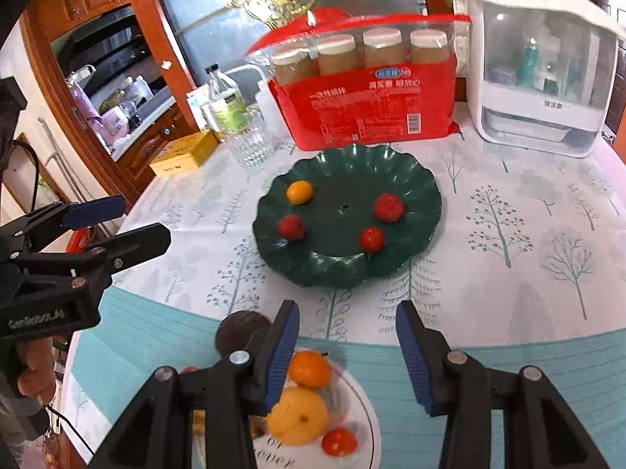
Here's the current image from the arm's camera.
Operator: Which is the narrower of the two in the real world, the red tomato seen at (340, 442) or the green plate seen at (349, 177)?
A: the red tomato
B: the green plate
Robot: A: the red tomato
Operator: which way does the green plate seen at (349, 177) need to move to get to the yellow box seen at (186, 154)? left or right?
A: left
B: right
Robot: A: left
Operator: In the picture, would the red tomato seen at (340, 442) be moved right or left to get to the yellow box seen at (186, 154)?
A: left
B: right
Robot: A: left
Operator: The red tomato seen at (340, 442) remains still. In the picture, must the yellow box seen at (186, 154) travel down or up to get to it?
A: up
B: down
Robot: B: down
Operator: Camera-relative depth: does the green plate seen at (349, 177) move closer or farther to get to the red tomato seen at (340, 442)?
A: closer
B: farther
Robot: A: closer
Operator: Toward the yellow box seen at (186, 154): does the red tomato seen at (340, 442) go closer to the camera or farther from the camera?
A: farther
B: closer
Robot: A: farther
